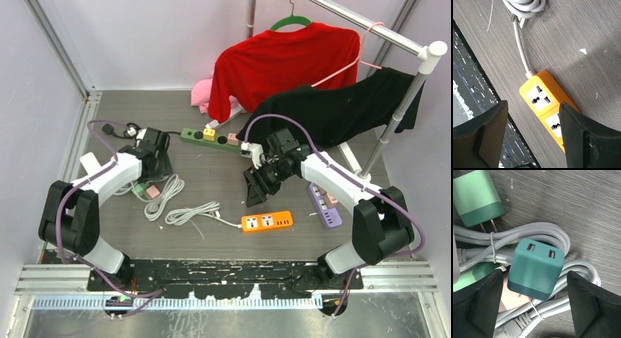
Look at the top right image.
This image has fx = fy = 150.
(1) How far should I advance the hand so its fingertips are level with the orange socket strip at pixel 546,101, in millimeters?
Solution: Around 43 mm.
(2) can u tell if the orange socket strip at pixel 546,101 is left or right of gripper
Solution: Right.
